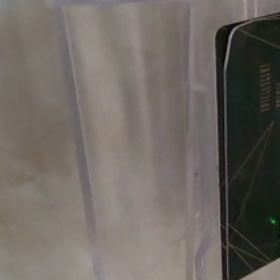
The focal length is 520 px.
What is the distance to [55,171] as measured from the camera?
232 mm

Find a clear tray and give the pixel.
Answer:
(130, 137)

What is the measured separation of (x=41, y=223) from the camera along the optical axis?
24.7cm

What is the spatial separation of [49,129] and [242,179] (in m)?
0.098

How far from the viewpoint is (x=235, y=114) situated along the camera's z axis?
144 millimetres

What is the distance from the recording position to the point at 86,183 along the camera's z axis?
0.230 m

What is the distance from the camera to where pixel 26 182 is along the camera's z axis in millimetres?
239

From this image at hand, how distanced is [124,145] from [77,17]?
0.177 ft

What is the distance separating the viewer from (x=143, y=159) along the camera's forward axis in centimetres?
21.6

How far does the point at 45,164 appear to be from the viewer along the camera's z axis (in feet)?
0.759

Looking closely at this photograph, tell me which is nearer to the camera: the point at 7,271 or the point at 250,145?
the point at 250,145

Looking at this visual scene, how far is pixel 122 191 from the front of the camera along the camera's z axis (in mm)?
226

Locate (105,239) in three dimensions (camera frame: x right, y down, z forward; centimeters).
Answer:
(-1.5, 4.5, 24.1)

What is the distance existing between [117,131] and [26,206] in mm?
63

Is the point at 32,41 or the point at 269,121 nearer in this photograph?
the point at 269,121

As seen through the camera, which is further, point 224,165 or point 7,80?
point 7,80

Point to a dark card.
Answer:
(274, 150)

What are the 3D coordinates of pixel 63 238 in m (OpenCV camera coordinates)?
(-0.035, 0.045, 0.247)

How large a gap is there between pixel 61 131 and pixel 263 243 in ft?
0.319
